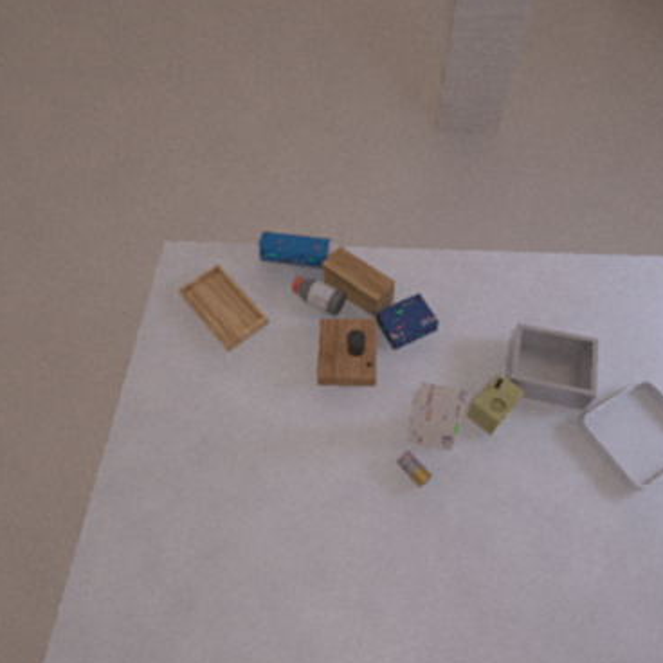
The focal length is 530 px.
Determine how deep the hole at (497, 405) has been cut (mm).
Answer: 11 millimetres
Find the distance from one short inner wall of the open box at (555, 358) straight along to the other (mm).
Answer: 106 millimetres
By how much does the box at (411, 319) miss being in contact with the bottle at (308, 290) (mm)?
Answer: 63 millimetres
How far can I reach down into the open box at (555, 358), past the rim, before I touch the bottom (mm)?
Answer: 48 millimetres
